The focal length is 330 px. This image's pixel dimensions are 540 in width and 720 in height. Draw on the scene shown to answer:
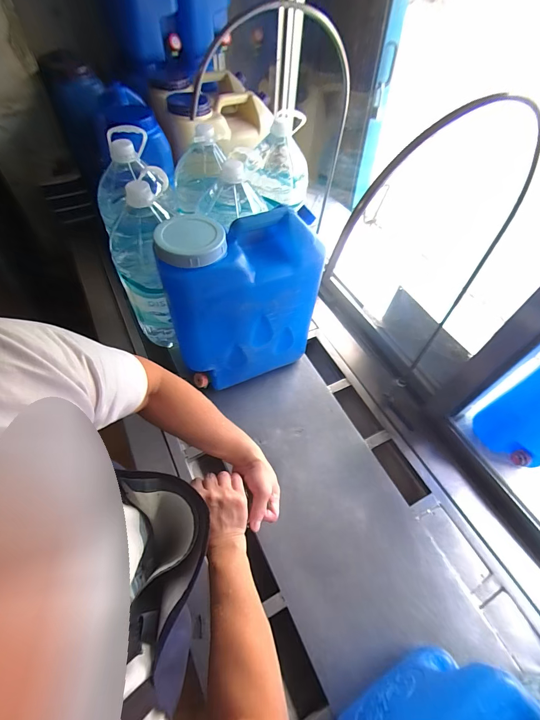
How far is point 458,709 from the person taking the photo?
1.292 feet

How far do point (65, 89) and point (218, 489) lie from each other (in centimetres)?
100.0

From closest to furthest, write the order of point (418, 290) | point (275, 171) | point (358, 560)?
point (358, 560), point (275, 171), point (418, 290)

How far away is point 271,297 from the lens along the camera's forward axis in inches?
25.46

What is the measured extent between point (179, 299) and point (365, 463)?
555 millimetres

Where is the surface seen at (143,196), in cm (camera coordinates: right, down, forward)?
(-23.8, -30.7, 61.5)

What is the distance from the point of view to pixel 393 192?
5.792ft

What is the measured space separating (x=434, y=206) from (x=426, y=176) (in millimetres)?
201

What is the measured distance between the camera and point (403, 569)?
65.1 centimetres

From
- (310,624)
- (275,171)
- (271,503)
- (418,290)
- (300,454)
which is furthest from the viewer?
(418,290)

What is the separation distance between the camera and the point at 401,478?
2.502 feet

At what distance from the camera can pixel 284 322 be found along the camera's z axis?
0.716 meters

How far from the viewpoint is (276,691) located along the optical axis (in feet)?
1.050

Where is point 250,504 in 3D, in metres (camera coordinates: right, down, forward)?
(-0.030, 0.226, 0.511)

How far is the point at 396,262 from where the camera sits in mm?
2165

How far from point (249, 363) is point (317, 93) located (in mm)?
903

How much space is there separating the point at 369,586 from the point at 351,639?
0.299 feet

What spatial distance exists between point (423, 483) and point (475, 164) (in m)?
1.643

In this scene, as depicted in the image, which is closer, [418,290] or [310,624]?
[310,624]

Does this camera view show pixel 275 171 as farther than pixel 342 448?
Yes

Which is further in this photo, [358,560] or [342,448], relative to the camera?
[342,448]

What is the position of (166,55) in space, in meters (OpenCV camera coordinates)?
(-0.285, -0.836, 0.900)

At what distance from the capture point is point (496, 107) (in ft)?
4.323
